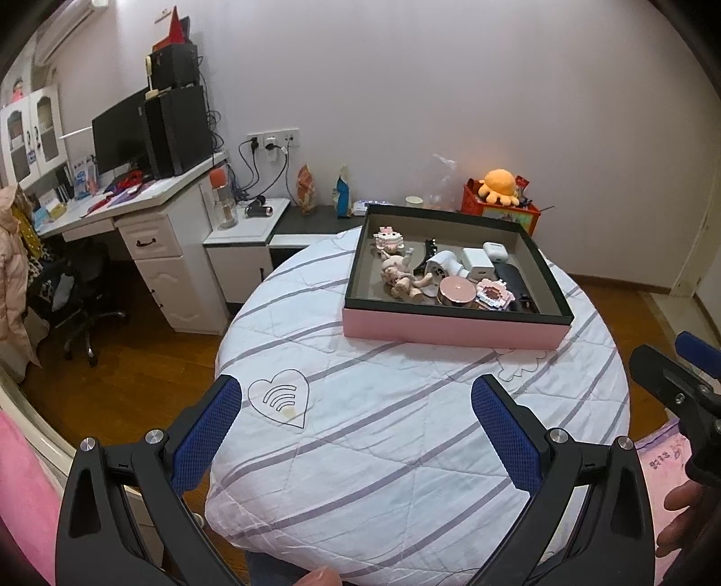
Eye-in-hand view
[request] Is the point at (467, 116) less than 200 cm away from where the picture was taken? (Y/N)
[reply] Y
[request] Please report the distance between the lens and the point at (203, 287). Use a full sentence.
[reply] The point at (203, 287) appears at a camera distance of 107.9 cm.
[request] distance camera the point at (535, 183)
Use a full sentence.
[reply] Seen from the camera, the point at (535, 183) lies at a depth of 110.2 cm.
